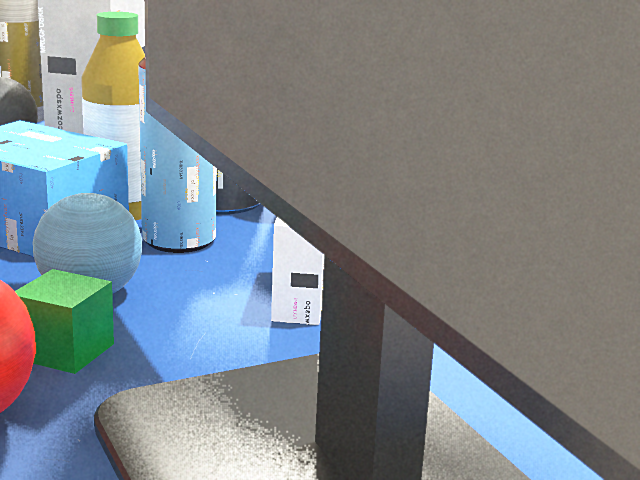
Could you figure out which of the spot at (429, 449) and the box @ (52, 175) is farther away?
The box @ (52, 175).
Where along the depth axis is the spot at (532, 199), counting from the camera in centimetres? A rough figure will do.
30 centimetres.
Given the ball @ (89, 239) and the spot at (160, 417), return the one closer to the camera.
The spot at (160, 417).
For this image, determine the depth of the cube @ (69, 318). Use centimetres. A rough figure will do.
55 centimetres.
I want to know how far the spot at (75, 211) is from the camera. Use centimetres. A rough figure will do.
62 centimetres.
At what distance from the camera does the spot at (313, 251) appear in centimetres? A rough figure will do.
61 centimetres.
